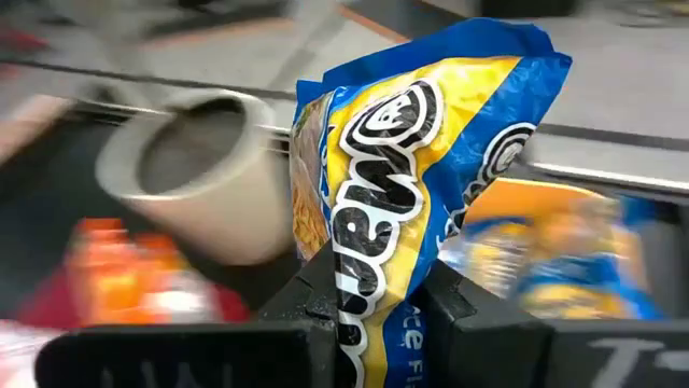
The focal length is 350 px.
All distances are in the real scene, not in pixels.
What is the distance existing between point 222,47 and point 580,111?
250.8 centimetres

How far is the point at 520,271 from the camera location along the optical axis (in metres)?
0.254

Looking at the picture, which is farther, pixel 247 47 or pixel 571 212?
pixel 247 47

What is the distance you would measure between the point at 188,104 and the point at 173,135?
36mm

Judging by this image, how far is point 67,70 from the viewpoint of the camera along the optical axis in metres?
3.041

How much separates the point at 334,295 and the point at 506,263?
0.238 m

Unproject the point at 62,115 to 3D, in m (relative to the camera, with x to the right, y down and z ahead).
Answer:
(-0.526, -0.142, 0.654)

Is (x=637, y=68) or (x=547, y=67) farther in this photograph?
(x=637, y=68)

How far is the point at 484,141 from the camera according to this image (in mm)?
75

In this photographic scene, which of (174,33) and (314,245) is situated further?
(174,33)

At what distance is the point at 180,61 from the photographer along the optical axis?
277.3 cm

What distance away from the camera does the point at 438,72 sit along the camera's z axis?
7.7 cm

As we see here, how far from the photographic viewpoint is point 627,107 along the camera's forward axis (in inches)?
61.34

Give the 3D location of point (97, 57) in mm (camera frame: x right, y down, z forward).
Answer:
(-2213, -1208, 3141)

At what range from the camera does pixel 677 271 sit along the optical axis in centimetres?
28.6

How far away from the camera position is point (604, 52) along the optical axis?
1.833 meters

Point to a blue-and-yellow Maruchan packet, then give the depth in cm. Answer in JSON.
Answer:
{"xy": [415, 162], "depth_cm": 7.4}

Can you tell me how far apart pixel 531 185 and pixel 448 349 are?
0.254 metres
